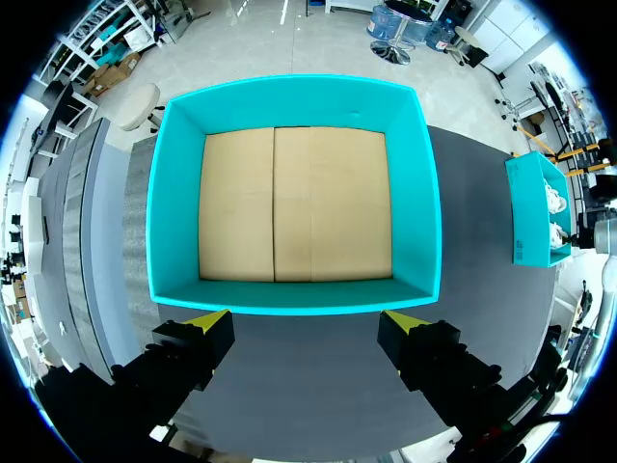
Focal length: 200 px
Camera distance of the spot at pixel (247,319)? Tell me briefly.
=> Along the camera's viewing axis, the spot at pixel (247,319) is 34.5 cm out.
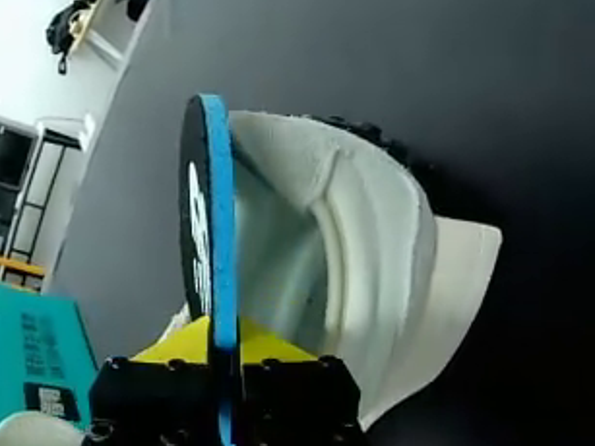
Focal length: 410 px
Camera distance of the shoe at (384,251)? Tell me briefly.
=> Along the camera's viewing axis, the shoe at (384,251) is 12.4 cm out.
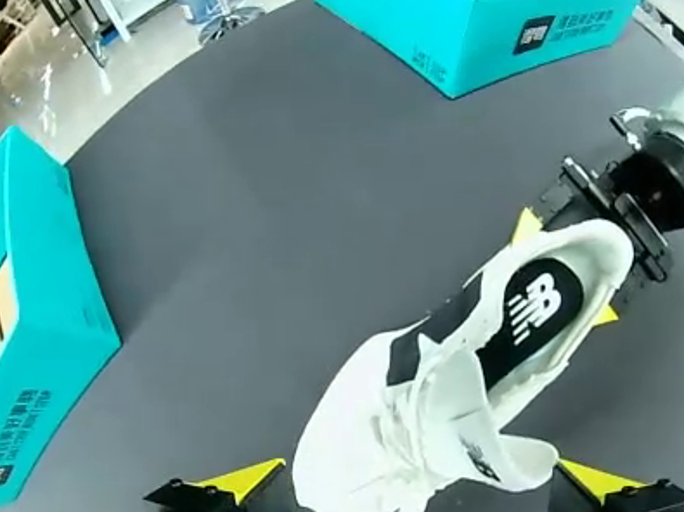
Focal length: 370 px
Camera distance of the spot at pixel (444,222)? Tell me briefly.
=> Along the camera's viewing axis, the spot at pixel (444,222) is 31.8 cm out.
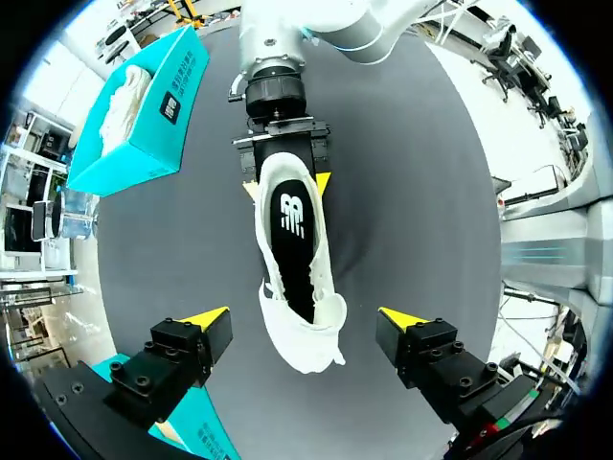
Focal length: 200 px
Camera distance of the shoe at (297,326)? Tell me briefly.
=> Along the camera's viewing axis, the shoe at (297,326) is 21.5 cm out.
